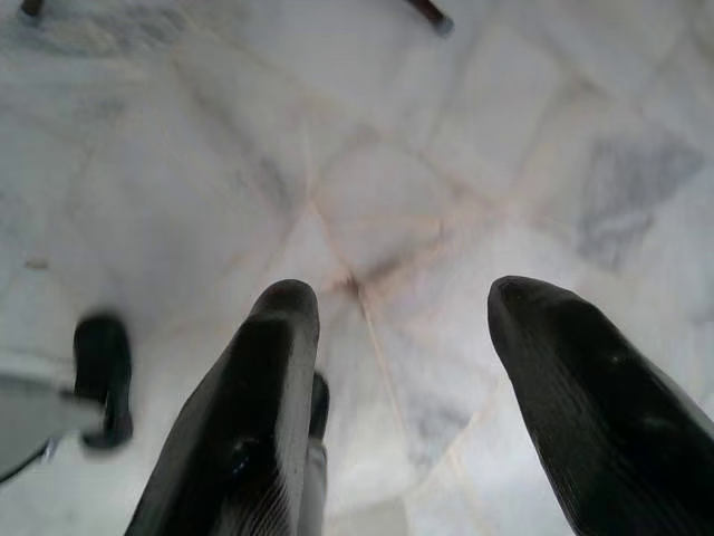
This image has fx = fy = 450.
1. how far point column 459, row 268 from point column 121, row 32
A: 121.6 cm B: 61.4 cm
B: 61.4 cm
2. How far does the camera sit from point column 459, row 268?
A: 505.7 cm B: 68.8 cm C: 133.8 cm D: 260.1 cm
B: 68.8 cm
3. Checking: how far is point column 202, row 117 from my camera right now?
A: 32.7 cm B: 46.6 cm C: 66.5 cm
C: 66.5 cm
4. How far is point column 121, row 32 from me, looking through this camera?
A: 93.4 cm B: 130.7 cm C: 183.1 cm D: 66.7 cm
D: 66.7 cm
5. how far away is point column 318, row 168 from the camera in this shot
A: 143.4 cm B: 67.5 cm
B: 67.5 cm
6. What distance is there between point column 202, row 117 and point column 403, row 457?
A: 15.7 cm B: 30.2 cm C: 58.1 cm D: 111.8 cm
C: 58.1 cm
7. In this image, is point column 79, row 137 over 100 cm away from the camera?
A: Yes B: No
B: No
